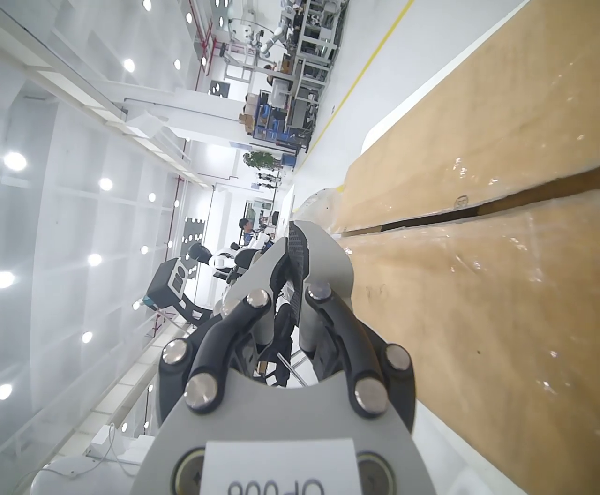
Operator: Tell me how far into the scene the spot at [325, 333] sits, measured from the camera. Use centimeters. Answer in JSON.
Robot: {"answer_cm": 8.1}
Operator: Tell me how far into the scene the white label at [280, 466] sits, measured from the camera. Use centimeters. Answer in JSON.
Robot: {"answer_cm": 4.7}
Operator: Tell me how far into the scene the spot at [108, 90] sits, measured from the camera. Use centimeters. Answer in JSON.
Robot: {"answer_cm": 377.2}
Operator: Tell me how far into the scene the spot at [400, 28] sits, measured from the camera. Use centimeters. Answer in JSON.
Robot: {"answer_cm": 172.9}
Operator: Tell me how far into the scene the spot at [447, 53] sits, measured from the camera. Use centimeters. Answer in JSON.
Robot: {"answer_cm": 117.5}
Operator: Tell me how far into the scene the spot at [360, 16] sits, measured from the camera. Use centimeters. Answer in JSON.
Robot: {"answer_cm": 282.0}
